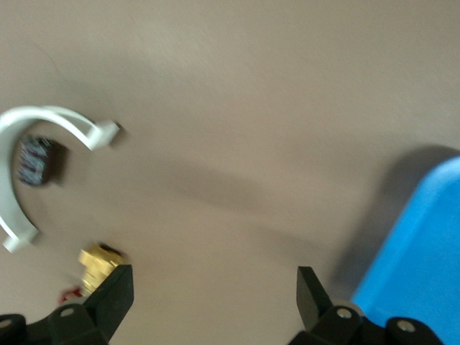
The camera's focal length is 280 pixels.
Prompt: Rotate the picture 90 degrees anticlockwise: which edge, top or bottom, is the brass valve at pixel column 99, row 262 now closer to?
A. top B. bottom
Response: B

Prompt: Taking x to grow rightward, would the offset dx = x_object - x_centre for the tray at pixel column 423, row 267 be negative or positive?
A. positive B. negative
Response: A

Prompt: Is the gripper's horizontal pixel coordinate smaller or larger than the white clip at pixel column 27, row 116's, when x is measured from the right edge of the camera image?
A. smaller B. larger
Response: A

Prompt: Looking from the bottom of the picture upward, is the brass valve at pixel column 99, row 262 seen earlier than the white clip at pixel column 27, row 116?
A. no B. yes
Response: B

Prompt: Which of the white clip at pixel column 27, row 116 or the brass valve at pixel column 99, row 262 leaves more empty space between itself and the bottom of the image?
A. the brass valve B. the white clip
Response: B

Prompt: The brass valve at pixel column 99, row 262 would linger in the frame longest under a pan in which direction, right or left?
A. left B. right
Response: A

